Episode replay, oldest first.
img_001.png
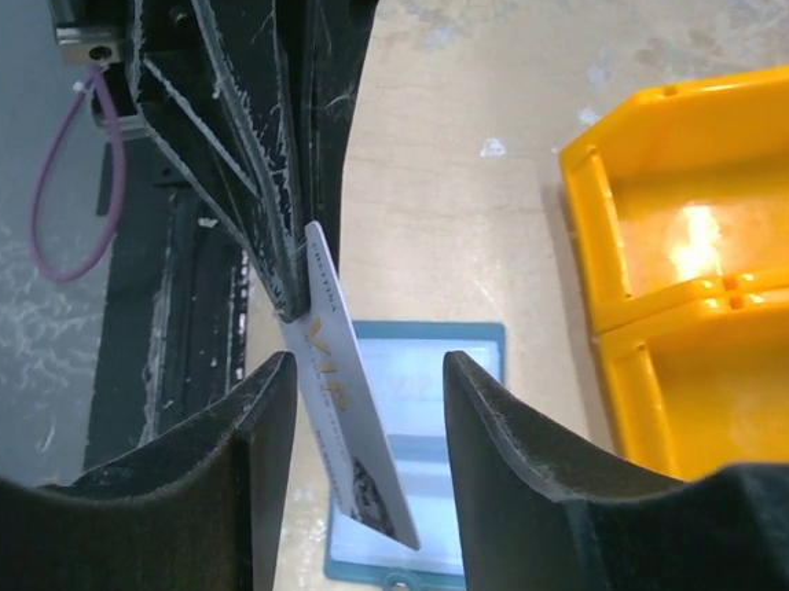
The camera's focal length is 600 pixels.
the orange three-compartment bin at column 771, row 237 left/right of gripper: right
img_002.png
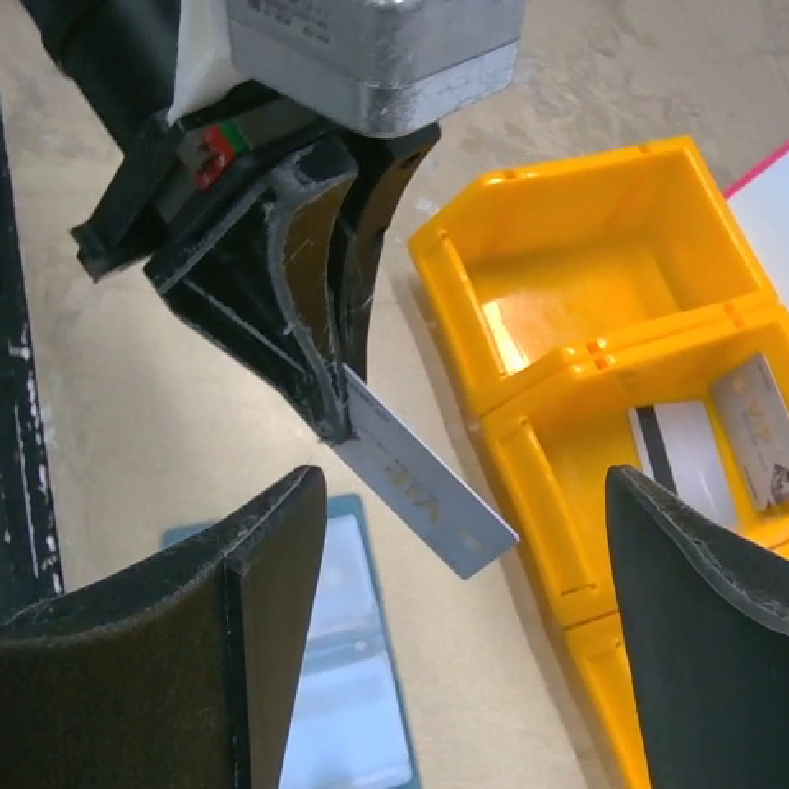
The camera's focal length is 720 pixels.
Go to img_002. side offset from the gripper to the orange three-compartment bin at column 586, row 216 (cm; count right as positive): 7.5
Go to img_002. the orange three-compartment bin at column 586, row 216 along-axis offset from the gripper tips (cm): 30.0
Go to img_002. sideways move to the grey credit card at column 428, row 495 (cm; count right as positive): -1.3
